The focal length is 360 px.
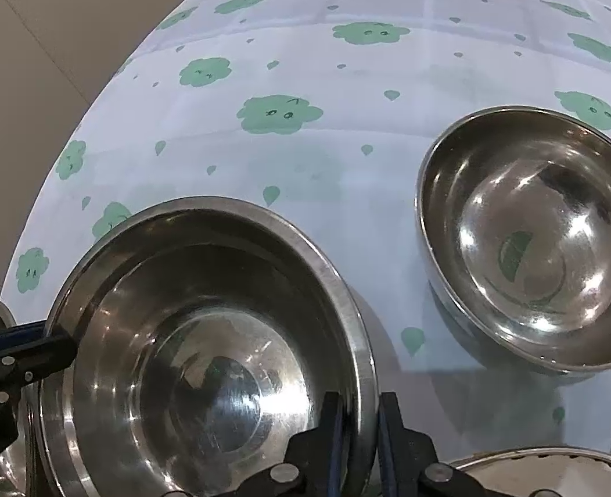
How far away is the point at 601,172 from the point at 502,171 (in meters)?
0.054

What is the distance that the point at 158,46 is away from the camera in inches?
14.99

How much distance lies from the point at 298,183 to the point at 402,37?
18.2 cm

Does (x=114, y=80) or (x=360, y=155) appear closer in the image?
(x=360, y=155)

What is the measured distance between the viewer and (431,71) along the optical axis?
9.71 inches

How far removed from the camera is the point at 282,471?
0.072 metres

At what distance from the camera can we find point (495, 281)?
0.137 m

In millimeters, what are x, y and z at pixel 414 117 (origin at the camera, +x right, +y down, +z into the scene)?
(71, -93, 227)

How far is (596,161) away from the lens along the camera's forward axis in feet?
0.428

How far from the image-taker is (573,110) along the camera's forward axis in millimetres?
206

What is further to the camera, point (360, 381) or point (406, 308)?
point (406, 308)

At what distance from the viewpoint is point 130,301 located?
0.589ft

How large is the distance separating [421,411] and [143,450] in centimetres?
15.4

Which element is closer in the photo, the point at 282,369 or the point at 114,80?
the point at 282,369

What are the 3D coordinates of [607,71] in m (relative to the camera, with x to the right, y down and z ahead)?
(0.273, -0.192, 0.221)

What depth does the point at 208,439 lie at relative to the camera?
16.3cm

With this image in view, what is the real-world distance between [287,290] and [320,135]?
4.91 inches

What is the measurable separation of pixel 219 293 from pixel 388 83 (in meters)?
0.194

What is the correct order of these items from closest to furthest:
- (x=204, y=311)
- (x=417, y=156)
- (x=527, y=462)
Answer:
(x=527, y=462) < (x=204, y=311) < (x=417, y=156)

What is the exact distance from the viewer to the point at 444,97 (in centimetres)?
23.1

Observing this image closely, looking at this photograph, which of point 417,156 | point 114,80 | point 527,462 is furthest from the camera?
point 114,80

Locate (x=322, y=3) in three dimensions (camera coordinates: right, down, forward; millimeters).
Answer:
(7, -277, 333)

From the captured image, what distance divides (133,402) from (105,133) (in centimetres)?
27.5
